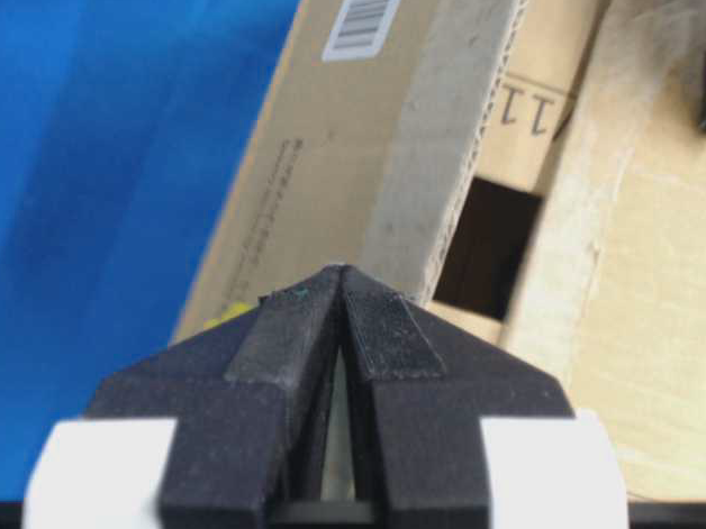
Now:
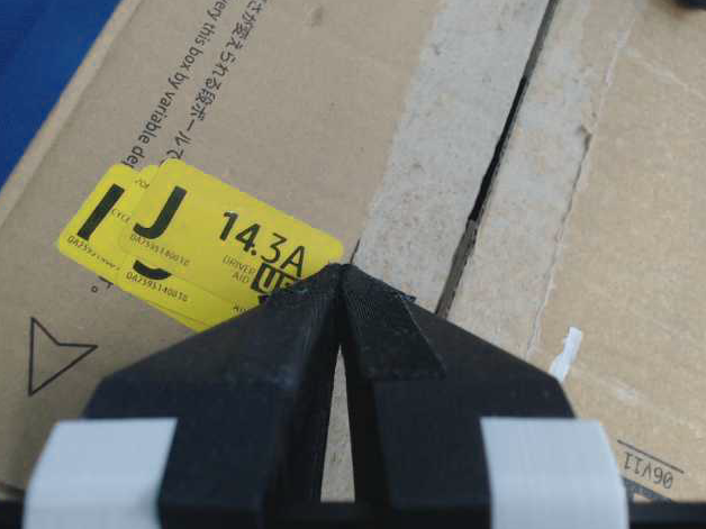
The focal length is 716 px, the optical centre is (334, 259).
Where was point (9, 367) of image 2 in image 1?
hidden
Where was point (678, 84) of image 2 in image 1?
[680, 186]
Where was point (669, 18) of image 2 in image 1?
[671, 126]
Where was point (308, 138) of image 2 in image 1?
hidden
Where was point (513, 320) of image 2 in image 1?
hidden
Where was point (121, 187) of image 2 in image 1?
hidden
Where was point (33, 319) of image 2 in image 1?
hidden
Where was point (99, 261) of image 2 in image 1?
hidden
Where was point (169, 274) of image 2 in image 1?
hidden
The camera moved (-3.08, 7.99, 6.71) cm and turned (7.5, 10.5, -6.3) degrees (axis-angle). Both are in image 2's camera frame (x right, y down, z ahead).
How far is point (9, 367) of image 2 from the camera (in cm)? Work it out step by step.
Same point in image 1: hidden, so can't triangulate
Depth ≈ 16.0 cm
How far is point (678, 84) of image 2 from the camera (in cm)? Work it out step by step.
Same point in image 1: (680, 186)
Lens distortion: small
Without the rotation = (680, 186) rotated by (-7.5, -10.5, 6.3) degrees = (530, 311)
Shift in y = 311 - 84 = 227 px
Pixels from centre = 311 - 259 = 52 px
Depth = (focal length · move down - pixels from centre · move ahead) / shift = (716 · 7.99 - 52 · 6.71) / 227 = (5720.84 - 348.92) / 227 = 5371.92 / 227 = 23.7 cm
